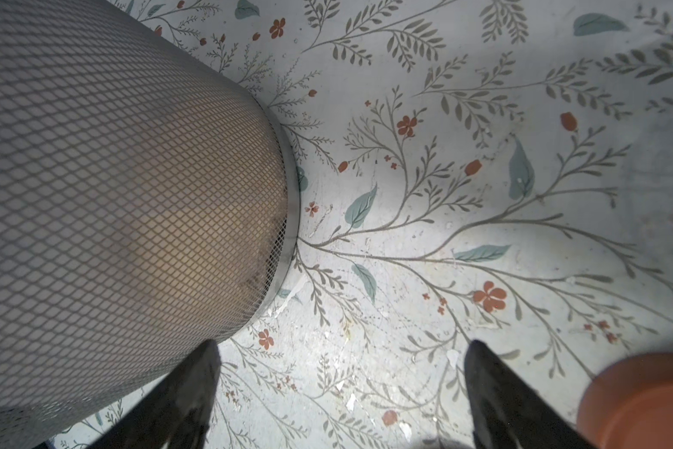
fingertips—the terracotta lid @ [665, 404] distance, in inches? 5.1 in away.
